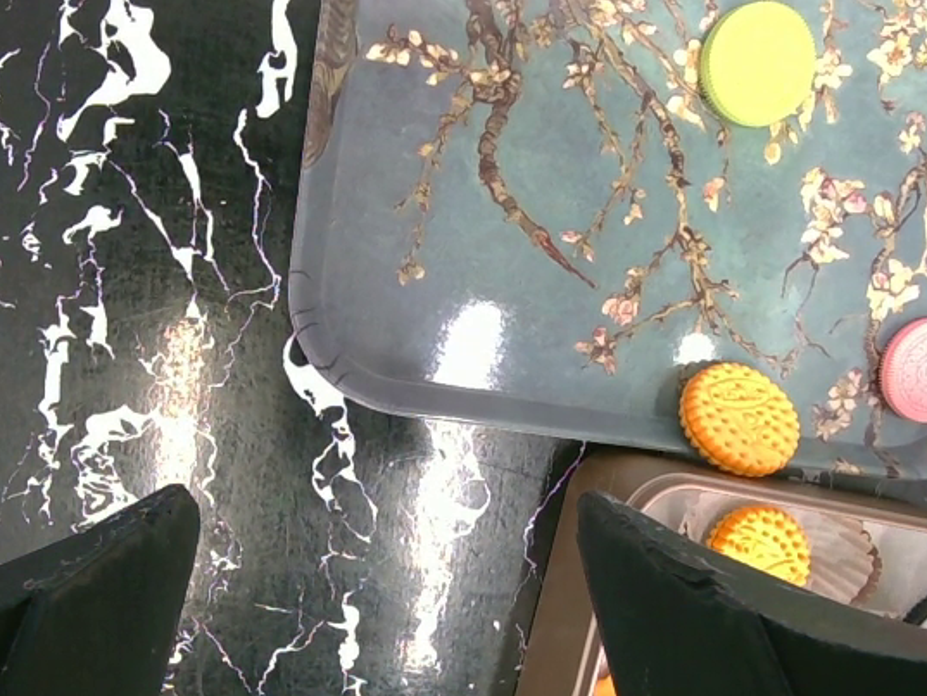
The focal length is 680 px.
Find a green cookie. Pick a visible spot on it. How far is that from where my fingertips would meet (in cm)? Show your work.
Where the fingertips would meet: pixel (390, 505), depth ≈ 14.9 cm
Green cookie: pixel (756, 63), depth ≈ 25.3 cm
Ahead = object depth − fingertip depth = 25.3 − 14.9 = 10.4 cm
Right of the fingertips ≈ 13.8 cm
Down from the fingertips ≈ -15.4 cm
Total distance = √(ahead² + right² + down²) = √(10.4² + 13.8² + (-15.4)²) = 23.1 cm
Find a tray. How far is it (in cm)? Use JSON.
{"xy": [536, 291], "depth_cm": 26.6}
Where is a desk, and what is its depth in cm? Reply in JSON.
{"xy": [104, 256], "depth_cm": 25.2}
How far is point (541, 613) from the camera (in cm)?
28.5
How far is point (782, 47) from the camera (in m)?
0.253
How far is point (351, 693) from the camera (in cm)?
28.9
